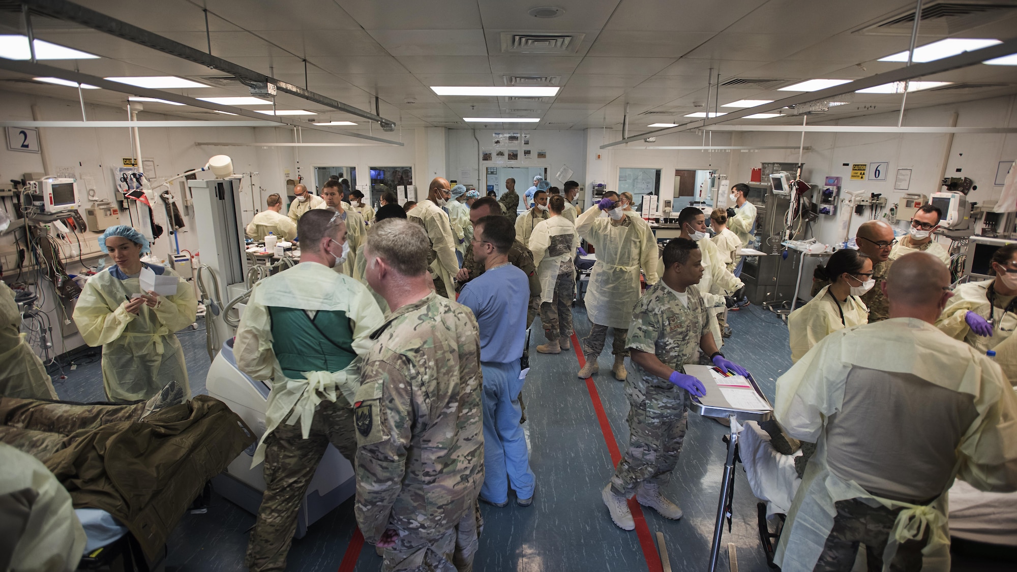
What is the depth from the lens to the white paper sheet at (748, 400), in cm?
199.8
